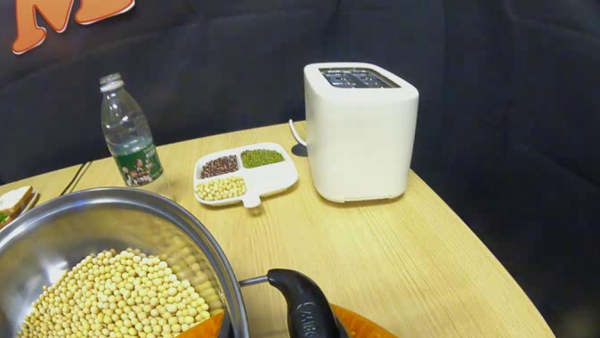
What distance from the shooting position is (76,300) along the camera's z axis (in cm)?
15.9

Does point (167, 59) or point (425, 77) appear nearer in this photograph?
point (167, 59)

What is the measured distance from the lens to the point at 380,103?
291 millimetres

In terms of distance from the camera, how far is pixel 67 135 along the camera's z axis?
542 mm

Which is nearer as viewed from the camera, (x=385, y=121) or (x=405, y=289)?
(x=405, y=289)

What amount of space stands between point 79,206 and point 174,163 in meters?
0.328

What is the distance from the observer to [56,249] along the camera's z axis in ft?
0.591

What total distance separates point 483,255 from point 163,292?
0.330 m

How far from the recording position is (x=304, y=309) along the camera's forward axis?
0.369 ft

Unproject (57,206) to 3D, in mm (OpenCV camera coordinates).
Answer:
(-208, 33, 179)

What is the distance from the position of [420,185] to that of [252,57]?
472mm

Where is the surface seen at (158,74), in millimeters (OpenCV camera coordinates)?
(-315, -249, 559)

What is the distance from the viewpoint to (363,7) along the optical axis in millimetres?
588

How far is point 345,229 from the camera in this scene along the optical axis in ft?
1.081

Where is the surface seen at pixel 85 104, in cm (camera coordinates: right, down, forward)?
(-50.8, -18.6, 52.8)

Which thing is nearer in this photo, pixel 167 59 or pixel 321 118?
pixel 321 118

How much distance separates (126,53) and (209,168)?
0.384m

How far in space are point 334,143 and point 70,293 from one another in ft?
1.048

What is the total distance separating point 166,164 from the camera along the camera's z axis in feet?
1.653

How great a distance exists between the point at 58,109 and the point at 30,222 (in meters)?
0.540

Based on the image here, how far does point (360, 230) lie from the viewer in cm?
32.5

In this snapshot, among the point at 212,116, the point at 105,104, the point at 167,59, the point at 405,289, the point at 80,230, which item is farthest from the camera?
the point at 212,116

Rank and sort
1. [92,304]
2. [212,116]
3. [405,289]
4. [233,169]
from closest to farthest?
[92,304] < [405,289] < [233,169] < [212,116]
